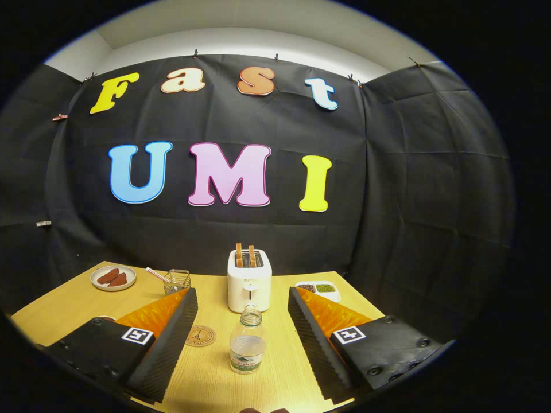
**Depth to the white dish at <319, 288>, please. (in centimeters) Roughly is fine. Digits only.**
61

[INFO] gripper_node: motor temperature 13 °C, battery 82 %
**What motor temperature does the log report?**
The log reports a motor temperature of 13 °C.

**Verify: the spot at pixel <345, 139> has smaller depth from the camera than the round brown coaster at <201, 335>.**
no

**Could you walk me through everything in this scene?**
A light wooden table stands in front of a black cloth backdrop with colourful letters reading "Fast UMI". On the table are a white toaster with bread in it, a clear bottle, a see-through cup-like container, a round brown coaster, a plate with brown food and a white divided dish. Two dark gripper fingers with orange inserts reach in from the lower left and right.

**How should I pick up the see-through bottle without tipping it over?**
Grip its sides gently, keep it upright.

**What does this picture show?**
It shows a fisheye view of a gripper over a wooden table set with a toaster, a bottle and dishes, with large colourful letters on a black backdrop behind.

